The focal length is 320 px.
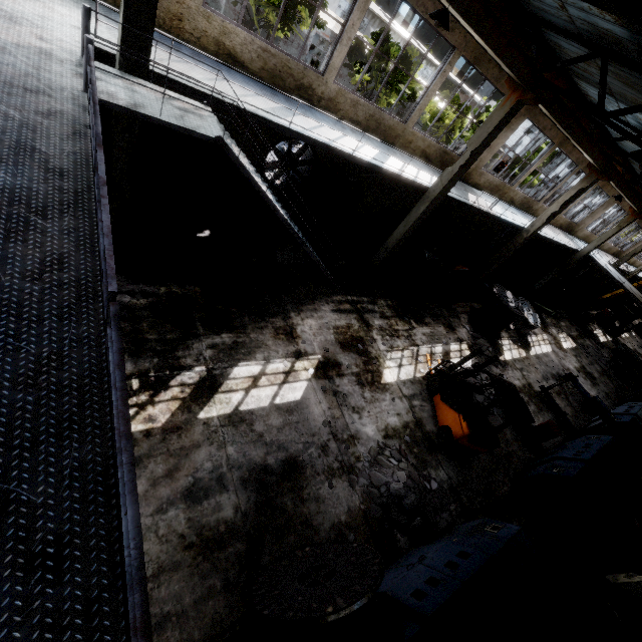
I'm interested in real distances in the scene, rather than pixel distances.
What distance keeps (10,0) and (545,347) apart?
24.7 metres

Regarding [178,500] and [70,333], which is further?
[178,500]

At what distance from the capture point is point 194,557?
5352 millimetres

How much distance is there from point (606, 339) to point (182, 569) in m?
36.2

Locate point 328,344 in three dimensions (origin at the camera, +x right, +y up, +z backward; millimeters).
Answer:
(238, -745, -10141)

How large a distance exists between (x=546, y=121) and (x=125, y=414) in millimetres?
20529

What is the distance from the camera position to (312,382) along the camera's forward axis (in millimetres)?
8875

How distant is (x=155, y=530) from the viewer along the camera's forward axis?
5320mm

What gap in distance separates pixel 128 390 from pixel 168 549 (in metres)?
2.93

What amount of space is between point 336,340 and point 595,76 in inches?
536

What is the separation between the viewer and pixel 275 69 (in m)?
9.38

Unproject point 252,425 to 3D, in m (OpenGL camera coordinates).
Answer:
(-1.55, -2.37, -7.25)

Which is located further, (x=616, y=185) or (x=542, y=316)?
(x=542, y=316)

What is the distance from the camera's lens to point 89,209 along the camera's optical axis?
3500mm

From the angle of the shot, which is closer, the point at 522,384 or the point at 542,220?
the point at 522,384

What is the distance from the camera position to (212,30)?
8.16m

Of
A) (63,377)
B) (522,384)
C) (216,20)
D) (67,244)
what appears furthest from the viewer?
(522,384)

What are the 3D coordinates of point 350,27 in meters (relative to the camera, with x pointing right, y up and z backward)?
(0.85, 8.43, -9.23)

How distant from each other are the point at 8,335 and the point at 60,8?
294 inches

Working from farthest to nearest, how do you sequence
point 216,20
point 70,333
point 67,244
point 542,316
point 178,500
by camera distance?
point 542,316
point 216,20
point 178,500
point 67,244
point 70,333

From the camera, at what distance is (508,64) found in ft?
28.3

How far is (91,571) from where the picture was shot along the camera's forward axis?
1.88m

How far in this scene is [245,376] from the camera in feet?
26.0
